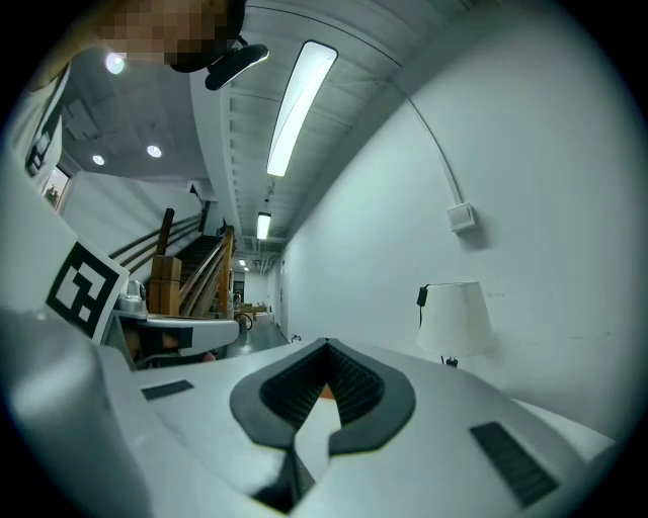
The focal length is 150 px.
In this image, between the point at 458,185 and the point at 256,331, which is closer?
the point at 458,185

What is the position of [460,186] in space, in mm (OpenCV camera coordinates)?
(480, -281, 417)

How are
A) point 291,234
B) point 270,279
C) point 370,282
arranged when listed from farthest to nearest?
point 270,279, point 291,234, point 370,282

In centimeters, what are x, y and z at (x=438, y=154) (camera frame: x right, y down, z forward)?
(46.4, -45.8, 47.3)

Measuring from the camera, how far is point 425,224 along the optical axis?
55.7 cm

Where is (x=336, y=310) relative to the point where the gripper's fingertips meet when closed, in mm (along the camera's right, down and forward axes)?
(77, 312, 1065)

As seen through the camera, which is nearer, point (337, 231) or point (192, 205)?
point (337, 231)

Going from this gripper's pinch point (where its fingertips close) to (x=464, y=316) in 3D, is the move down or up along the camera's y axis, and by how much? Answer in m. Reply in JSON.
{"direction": "down", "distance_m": 0.061}

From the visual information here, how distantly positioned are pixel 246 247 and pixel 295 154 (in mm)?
2677

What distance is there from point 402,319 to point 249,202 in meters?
2.487

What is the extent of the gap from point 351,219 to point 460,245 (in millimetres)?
735

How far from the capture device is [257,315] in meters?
3.730

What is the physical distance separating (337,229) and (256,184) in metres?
1.392

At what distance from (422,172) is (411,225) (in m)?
0.247

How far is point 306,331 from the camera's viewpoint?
69.24 inches

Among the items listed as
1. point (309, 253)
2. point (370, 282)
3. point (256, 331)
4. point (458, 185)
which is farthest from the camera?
point (256, 331)

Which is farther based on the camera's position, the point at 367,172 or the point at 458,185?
the point at 367,172

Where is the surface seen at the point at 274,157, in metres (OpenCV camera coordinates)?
(-0.434, -0.875, 1.070)

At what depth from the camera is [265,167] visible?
5.057ft

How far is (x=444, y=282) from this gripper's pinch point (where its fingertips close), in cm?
56.9

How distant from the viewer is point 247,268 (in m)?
3.678

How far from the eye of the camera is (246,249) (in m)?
3.412

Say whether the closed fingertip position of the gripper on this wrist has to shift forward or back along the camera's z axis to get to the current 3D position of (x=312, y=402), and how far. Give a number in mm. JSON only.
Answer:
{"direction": "back", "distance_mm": 24}

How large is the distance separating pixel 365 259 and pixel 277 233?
2.681 meters

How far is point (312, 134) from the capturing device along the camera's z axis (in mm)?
1193

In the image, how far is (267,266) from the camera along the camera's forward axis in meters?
3.810

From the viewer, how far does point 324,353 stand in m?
0.097
